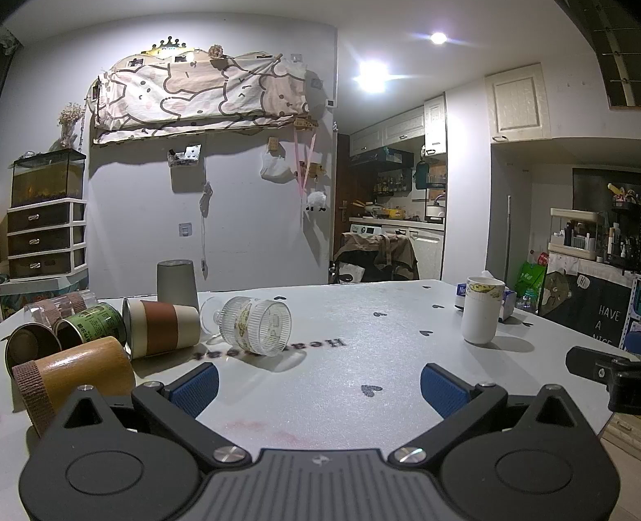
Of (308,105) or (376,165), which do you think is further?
(376,165)

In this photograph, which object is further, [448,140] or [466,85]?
[448,140]

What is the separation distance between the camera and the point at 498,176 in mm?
1709

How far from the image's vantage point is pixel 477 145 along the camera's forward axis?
1.76m

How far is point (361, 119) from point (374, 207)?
3.278ft

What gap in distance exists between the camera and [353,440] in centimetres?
23.1

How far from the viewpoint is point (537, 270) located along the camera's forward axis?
1704 mm

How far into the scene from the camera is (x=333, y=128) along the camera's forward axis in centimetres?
137.4

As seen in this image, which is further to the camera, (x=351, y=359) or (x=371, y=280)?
(x=371, y=280)

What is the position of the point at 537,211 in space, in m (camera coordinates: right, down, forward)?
(1.593, -0.411, 1.827)

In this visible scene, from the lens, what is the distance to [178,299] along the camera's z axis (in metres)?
0.44

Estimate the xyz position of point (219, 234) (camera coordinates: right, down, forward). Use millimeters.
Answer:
(-435, -120, 1270)

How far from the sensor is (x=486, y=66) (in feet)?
4.74

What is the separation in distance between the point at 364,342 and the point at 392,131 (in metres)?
2.82

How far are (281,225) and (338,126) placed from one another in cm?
241.4

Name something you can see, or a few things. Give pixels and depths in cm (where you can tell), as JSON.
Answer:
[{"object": "patterned cloth", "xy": [197, 92], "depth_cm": 110.6}, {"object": "ribbed clear glass cup", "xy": [254, 325]}, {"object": "table", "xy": [361, 364], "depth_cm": 37.7}, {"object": "green can", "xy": [90, 325], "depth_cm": 29.3}, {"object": "grey cup", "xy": [176, 284], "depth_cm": 44.0}, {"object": "brown-banded cup", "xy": [162, 328], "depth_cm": 34.8}]

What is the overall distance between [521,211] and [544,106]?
2.735ft

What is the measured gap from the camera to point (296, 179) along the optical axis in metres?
1.35
